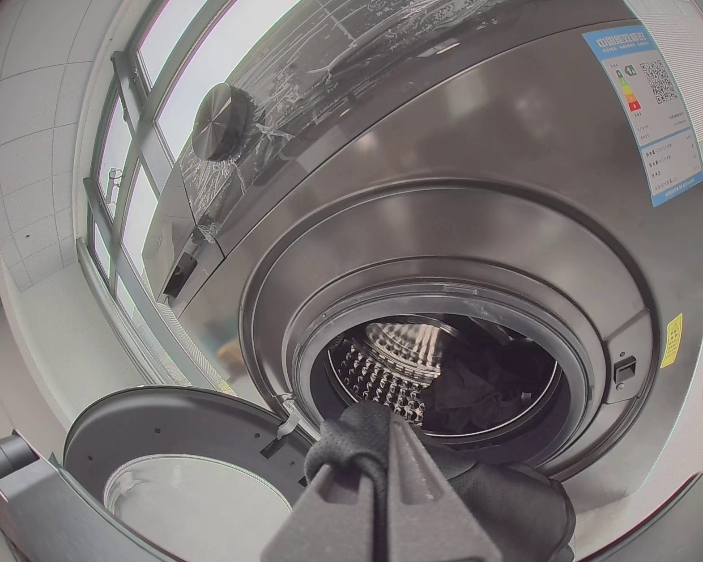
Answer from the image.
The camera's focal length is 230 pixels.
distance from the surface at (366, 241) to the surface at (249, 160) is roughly 103 millimeters
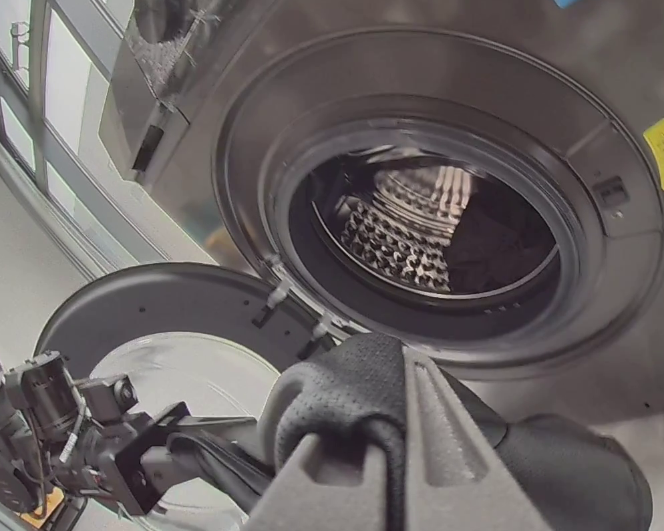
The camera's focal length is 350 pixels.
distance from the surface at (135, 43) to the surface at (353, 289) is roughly 389 millimeters
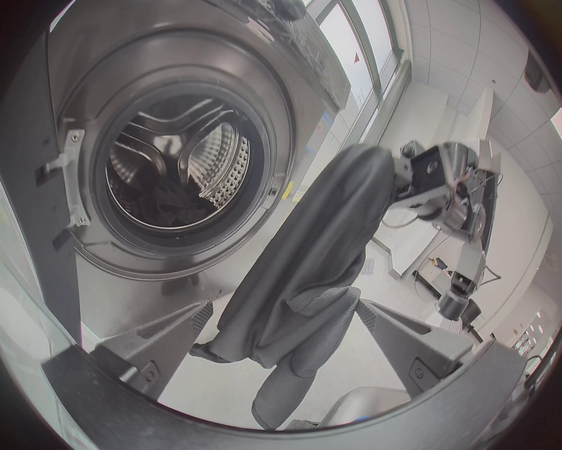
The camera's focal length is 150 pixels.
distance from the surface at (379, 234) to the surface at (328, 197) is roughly 2610 millimeters
